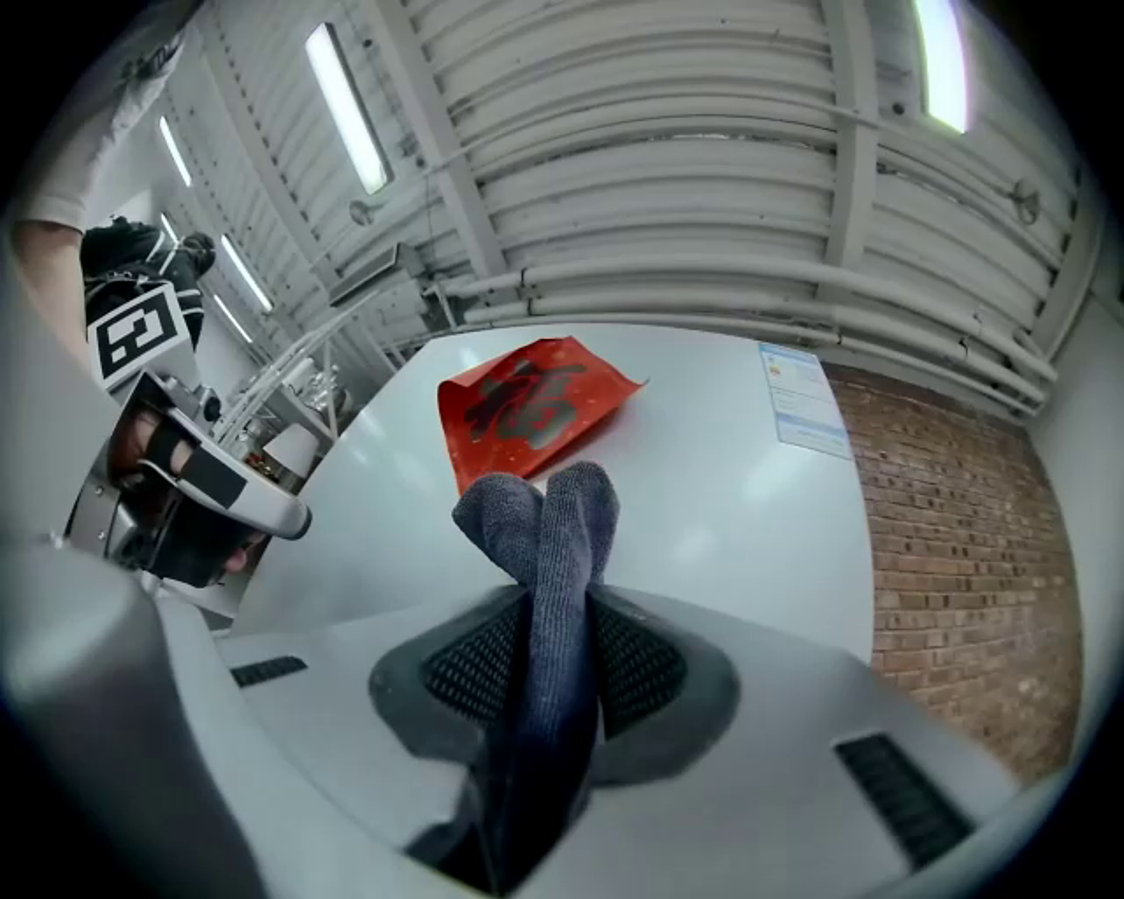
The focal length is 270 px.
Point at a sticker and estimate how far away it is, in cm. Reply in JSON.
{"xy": [533, 408], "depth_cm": 20.3}
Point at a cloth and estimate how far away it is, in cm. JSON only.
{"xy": [548, 529], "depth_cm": 10.2}
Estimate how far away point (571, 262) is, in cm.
107.3
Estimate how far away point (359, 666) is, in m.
0.127
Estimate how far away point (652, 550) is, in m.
0.132
